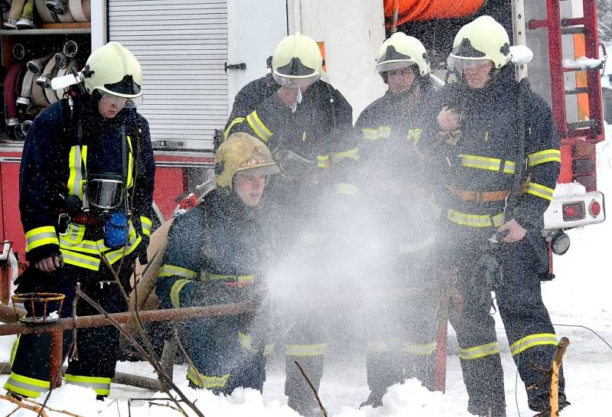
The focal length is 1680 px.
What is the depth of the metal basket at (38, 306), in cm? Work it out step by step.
Opposite edges: (11, 297), (65, 297)
Actual span ≈ 16.5 cm
Apparent span = 65 − 11 = 54 px
Distance = focal length × actual span / apparent span = 1680 × 16.5 / 54 = 513.3 cm
